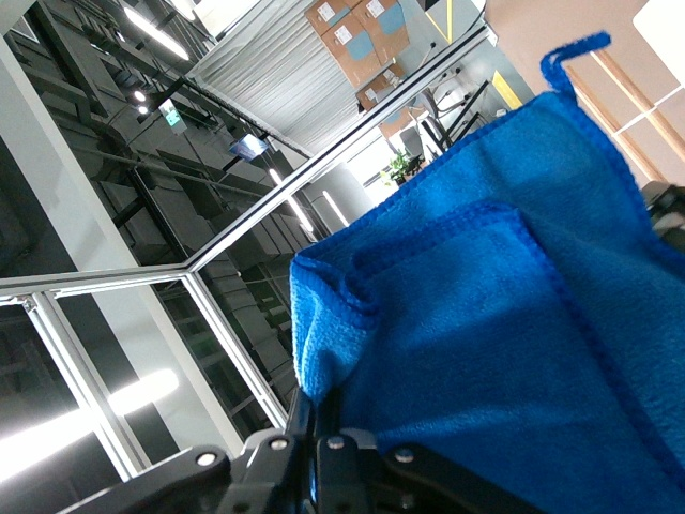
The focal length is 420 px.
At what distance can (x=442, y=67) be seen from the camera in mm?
1187

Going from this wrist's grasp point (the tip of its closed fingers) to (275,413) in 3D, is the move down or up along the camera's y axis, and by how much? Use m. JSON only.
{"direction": "down", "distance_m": 0.423}

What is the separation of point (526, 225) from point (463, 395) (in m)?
0.067

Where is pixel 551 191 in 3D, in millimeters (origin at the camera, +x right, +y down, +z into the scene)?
(81, -27, 161)

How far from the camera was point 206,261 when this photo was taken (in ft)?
4.457

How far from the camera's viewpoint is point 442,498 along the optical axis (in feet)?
0.306

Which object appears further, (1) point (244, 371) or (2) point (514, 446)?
(1) point (244, 371)

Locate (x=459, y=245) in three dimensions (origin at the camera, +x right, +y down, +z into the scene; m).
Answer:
(0.044, -0.005, 0.159)

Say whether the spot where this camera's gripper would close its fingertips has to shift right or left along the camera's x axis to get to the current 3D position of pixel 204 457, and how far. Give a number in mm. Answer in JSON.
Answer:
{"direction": "left", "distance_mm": 26}

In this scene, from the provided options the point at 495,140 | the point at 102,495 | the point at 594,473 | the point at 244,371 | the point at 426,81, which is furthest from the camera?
the point at 244,371

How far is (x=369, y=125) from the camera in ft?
4.018

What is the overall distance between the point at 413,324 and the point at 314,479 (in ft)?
0.206

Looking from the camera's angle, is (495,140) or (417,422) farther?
(495,140)

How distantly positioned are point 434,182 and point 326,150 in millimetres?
1152

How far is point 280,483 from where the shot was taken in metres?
0.095

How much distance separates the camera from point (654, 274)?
0.148 meters

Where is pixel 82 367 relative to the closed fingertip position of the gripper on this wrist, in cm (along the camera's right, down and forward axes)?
(-52.8, 16.4, 68.0)

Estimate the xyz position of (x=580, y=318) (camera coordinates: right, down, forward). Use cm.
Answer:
(8.4, 2.1, 14.7)

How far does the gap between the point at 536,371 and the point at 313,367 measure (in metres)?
0.079

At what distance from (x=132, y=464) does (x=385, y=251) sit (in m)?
0.848

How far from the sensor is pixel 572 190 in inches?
6.32

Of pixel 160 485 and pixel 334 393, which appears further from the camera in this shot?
pixel 334 393

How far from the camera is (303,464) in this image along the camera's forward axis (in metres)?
0.123

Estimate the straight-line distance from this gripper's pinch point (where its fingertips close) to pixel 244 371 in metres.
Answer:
1.205

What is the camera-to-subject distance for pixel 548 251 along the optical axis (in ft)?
0.507

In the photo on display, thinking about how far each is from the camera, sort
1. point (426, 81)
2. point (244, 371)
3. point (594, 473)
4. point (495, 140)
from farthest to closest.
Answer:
point (244, 371) > point (426, 81) > point (495, 140) > point (594, 473)

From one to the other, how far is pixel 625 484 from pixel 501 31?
1218 millimetres
